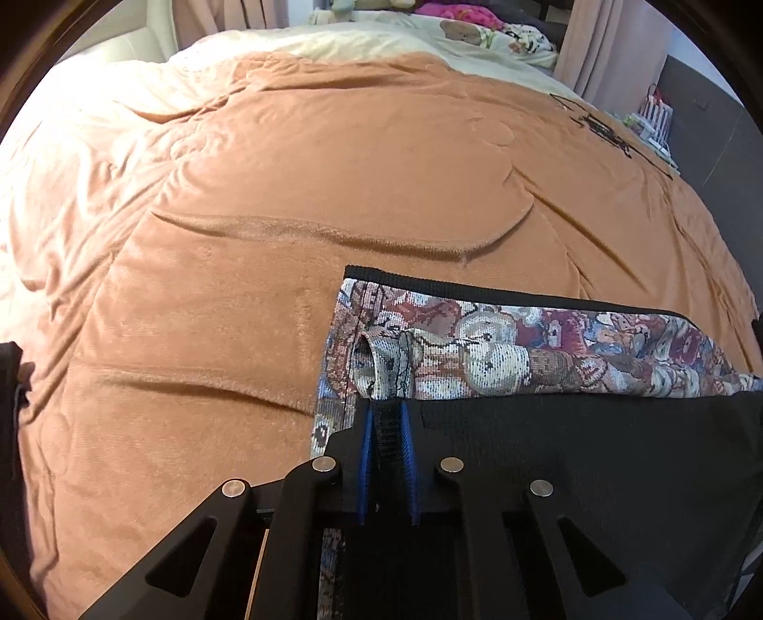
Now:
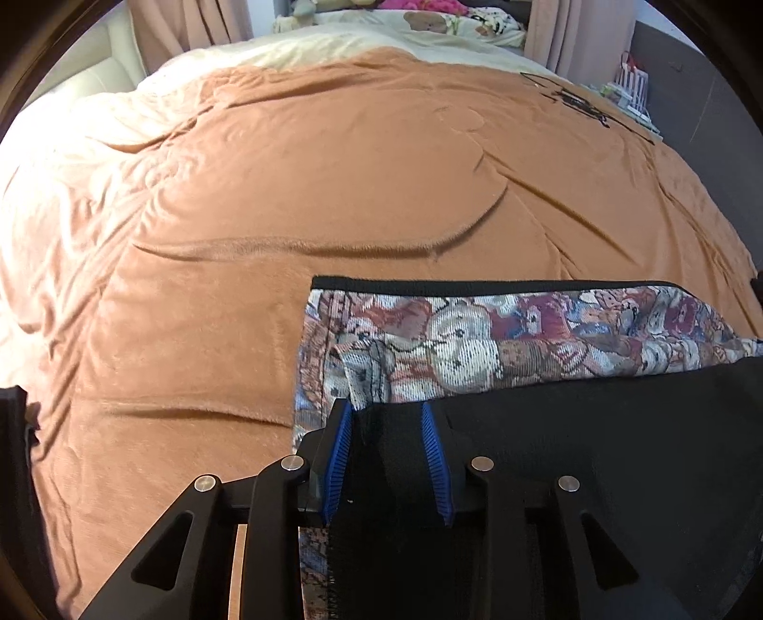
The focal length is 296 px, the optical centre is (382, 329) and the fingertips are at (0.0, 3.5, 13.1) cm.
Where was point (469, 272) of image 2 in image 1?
[497, 280]
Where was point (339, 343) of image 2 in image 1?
[369, 331]
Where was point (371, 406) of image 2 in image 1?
[393, 399]
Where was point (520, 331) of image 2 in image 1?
[542, 343]
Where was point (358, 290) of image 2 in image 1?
[392, 284]
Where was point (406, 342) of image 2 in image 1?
[438, 337]
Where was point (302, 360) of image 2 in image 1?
[329, 347]
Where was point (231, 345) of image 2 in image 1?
[252, 324]
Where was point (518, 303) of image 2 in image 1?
[541, 316]
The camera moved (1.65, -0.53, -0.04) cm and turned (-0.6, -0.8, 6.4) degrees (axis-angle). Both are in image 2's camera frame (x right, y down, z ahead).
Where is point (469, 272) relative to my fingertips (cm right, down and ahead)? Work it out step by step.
Match in image 1: (497, 280)
Lens distortion: too large to triangulate
Depth by eye ≈ 17.5 cm
Right of the camera ≈ 5.4 cm
Down from the camera ≈ -3.5 cm
Offset = (right, down, depth) - fingertips = (5.4, -3.5, 17.5) - (0.0, 3.5, 13.1) = (5.4, -7.0, 4.4) cm
Would the fingertips close on that exact spot? no
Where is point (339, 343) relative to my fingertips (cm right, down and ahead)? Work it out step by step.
Match in image 1: (369, 331)
Lens distortion: small
Without the rotation = (369, 331) rotated by (0.6, 0.8, -6.4) degrees = (373, 329)
Disparity in x = 373 - 339 = 34 px
Pixels from centre = 373 - 382 = -9 px
Depth = (focal length · move right - pixels from centre · move ahead) / disparity = (296 · 1.65 - (-9) · (-0.04)) / 34 = (488.4 - 0.36) / 34 = 488.04 / 34 = 14.4 cm
Right of the camera = (x - centre x) · depth / focal length = (339 - 382) · 14.4 / 296 = -2.1 cm
Down from the camera = (y - centre y) · depth / focal length = (343 - 329) · 14.4 / 296 = 0.7 cm
Offset = (right, down, depth) - fingertips = (-2.1, 0.7, 14.4) - (0.0, 3.5, 13.1) = (-2.1, -2.8, 1.3) cm
Would the fingertips close on that exact spot? no
